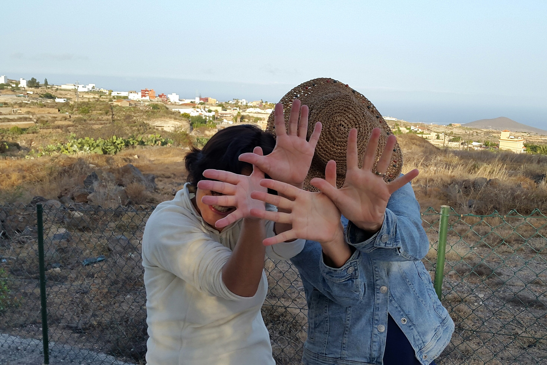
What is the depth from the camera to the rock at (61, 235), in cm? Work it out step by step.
Opposite edges: (53, 235), (71, 235)
True size across the line of sight ≈ 27.8 cm
Size in the image = 71 - 53 = 18 px
Focal length ≈ 440 px
Distance = focal length * true size / size in the image = 440 * 27.8 / 18 = 679.6 cm
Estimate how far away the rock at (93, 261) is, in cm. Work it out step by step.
Opposite edges: (81, 263), (105, 257)
True size across the line of sight ≈ 33.3 cm
Size in the image = sqrt((105 - 81)^2 + (263 - 257)^2) = 25 px
Distance = focal length * true size / size in the image = 440 * 33.3 / 25 = 586.1 cm
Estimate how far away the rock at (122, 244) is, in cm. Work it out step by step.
Opposite edges: (107, 247), (133, 247)
True size across the line of sight ≈ 38.1 cm
Size in the image = 133 - 107 = 26 px
Distance = focal length * true size / size in the image = 440 * 38.1 / 26 = 644.8 cm
